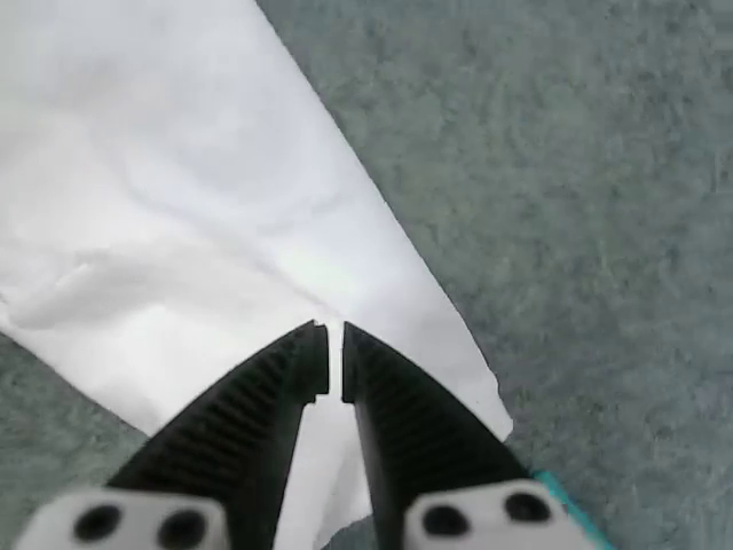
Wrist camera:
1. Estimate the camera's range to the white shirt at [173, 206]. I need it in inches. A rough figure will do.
7 inches, roughly.
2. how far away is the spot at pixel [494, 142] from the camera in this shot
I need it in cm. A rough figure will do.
The camera is 21 centimeters from the spot at pixel [494, 142].
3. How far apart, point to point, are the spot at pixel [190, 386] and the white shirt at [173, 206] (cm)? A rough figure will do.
Roughly 7 centimeters in a straight line.
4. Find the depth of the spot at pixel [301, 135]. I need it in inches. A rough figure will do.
Roughly 7 inches.
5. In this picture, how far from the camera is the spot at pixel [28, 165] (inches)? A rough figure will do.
Looks like 7 inches.
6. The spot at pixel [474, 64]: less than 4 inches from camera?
No
